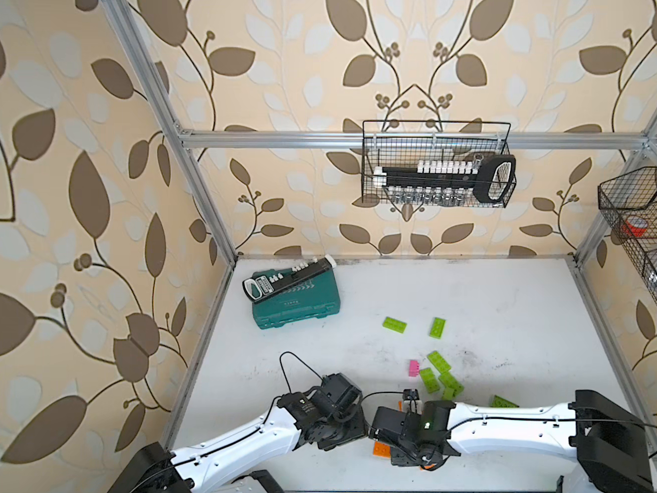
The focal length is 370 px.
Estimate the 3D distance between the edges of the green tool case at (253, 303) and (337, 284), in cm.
24.8
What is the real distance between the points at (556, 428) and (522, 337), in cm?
60.6
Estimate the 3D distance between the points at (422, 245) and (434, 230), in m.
0.066
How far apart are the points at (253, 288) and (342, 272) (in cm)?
28.4
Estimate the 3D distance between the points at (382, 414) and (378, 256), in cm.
71.7
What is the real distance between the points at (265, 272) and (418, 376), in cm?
56.0
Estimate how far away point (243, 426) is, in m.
0.531
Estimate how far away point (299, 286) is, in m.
1.078
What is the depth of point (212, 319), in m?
1.138
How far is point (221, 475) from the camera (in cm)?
46.7
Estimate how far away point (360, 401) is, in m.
0.690
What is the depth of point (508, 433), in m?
0.497
